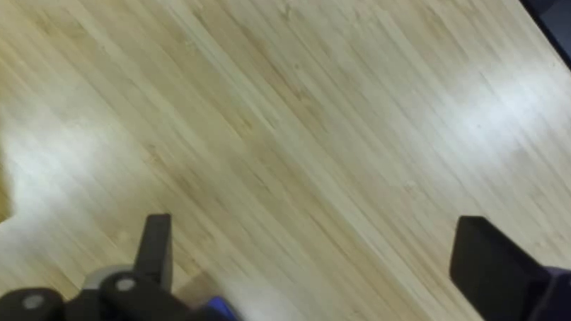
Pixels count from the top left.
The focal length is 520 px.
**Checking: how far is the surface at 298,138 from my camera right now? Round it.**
About 28 centimeters.

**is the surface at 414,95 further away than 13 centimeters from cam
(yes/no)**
Yes.

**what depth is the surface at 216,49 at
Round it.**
About 27 centimeters.

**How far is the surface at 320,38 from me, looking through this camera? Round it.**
About 28 centimeters.

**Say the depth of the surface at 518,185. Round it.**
About 32 centimeters.

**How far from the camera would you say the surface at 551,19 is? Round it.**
About 36 centimeters.

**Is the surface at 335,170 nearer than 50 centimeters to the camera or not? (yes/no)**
Yes.

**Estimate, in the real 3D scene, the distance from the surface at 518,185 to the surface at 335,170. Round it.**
About 11 centimeters.

